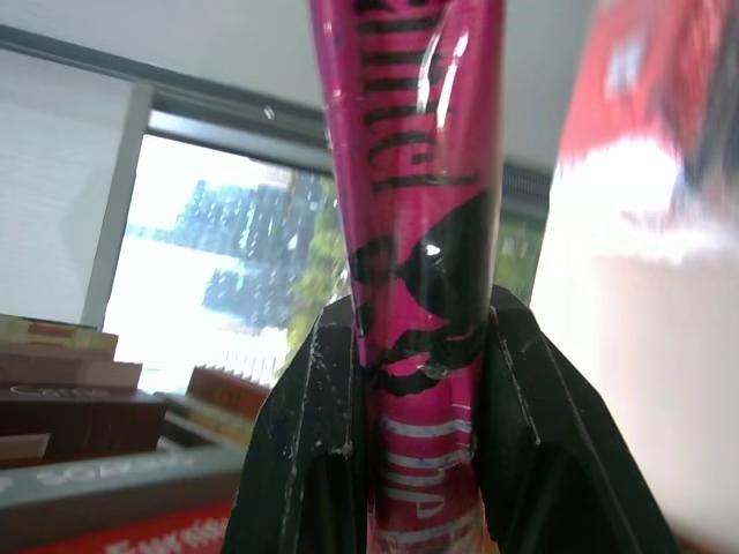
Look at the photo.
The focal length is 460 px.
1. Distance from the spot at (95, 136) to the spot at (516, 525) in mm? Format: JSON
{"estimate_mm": 1044}
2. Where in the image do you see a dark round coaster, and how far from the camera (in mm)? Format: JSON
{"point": null, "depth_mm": null}
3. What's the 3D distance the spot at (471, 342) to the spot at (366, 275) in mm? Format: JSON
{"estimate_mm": 17}
